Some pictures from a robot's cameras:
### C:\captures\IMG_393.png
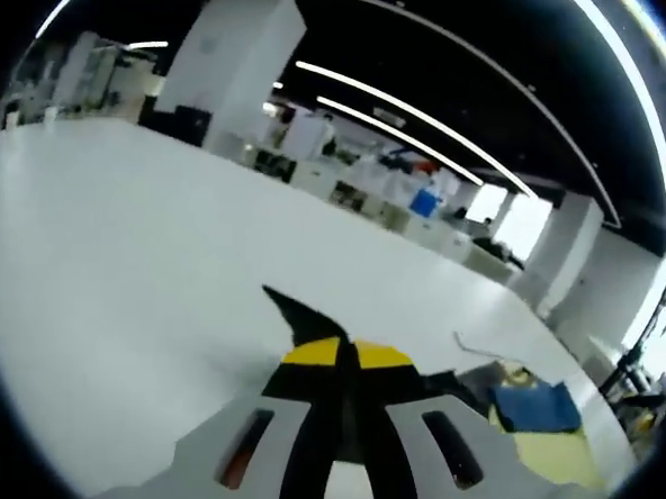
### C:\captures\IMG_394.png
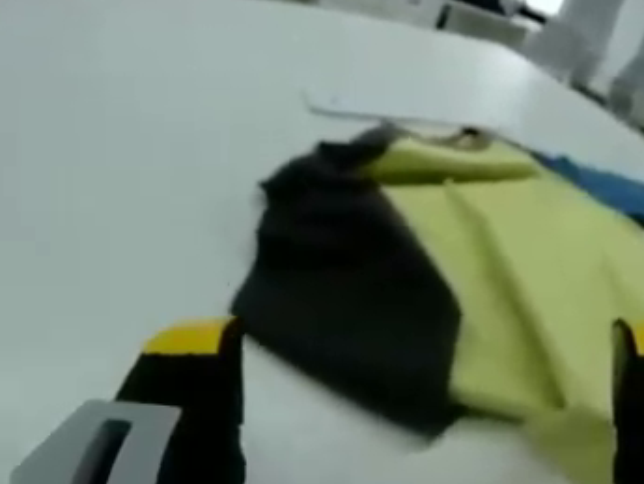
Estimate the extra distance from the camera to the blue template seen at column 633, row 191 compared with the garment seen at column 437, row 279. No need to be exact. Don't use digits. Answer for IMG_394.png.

one hundred eighty-six millimetres

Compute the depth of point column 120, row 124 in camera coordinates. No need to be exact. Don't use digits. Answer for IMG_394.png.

three hundred fifteen millimetres

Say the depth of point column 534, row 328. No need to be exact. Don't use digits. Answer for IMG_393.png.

five hundred ninety-seven millimetres

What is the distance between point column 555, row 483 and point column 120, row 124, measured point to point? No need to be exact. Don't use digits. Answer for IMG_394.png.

three hundred ninety-nine millimetres

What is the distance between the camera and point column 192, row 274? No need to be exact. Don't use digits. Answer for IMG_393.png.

two hundred forty-nine millimetres

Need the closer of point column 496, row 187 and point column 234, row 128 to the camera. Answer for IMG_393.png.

point column 234, row 128

